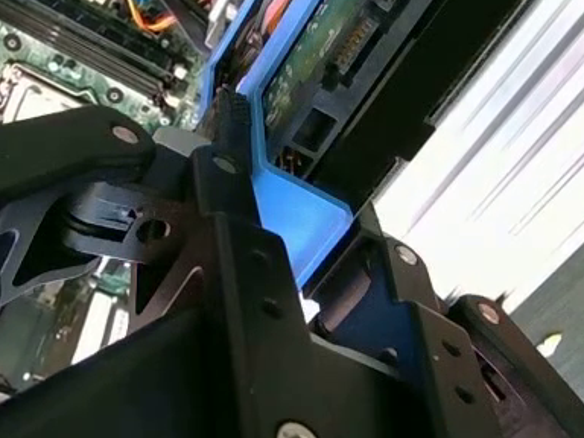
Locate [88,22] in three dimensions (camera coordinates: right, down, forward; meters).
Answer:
(-0.129, -0.126, 0.369)

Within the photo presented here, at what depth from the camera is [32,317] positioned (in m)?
0.433

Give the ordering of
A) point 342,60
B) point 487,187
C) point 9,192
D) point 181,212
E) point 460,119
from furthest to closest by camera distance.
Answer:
point 487,187 > point 460,119 > point 342,60 > point 181,212 > point 9,192

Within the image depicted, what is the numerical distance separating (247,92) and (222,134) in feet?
0.108

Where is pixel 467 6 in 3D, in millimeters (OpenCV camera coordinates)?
(35, -42, 121)

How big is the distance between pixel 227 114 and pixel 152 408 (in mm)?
88

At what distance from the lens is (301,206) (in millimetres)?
128

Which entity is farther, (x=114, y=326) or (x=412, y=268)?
(x=114, y=326)

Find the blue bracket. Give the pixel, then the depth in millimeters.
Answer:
(286, 216), 130 millimeters

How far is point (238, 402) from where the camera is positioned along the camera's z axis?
6.6 cm

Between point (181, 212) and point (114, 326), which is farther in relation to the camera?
point (114, 326)

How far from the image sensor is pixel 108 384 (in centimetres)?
6.7

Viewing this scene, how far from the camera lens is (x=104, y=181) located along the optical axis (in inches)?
3.87

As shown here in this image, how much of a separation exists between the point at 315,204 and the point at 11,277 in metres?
0.063

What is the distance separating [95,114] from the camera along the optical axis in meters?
0.105

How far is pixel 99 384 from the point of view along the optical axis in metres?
0.066

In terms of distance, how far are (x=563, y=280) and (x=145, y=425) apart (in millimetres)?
1730

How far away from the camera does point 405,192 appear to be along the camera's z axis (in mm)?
484
